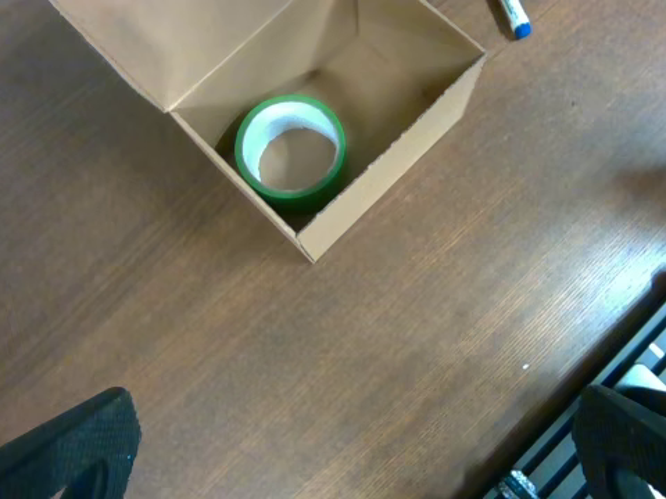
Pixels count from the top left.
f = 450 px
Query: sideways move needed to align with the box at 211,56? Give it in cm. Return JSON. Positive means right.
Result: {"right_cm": -11}
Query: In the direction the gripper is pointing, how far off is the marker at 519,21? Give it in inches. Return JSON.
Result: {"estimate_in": 16}
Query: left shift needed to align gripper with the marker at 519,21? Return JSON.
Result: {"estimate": false}
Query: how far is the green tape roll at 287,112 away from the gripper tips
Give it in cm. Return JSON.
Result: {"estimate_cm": 33}
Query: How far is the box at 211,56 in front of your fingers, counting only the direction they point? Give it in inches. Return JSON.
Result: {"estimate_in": 11}
